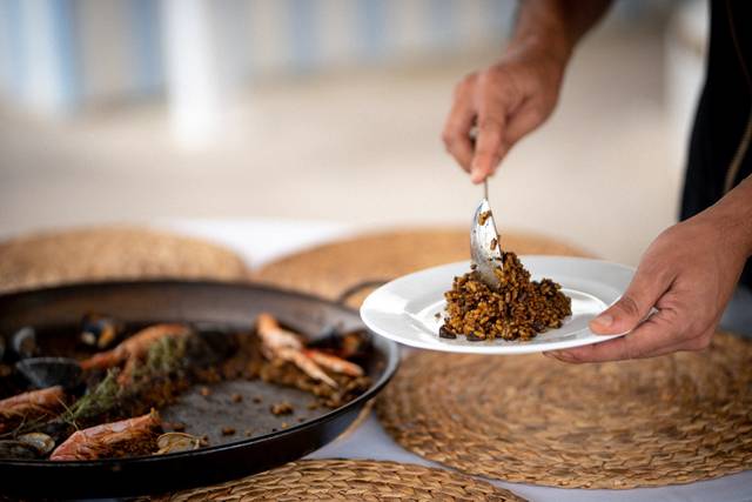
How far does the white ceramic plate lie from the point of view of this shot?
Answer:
Around 4.1ft.
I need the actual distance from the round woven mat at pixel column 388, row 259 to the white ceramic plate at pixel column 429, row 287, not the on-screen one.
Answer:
Just about 1.7ft.
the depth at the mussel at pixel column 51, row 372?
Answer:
That's 4.3ft.
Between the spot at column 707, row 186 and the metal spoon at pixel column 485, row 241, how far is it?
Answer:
Roughly 1.4ft in a straight line.
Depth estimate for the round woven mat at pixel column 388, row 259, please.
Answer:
5.8ft or so.
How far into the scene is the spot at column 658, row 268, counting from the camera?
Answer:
Depth: 3.7ft.
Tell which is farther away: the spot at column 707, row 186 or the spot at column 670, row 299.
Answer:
Farther: the spot at column 707, row 186
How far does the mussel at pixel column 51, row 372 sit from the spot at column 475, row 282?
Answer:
I get 1.3ft.
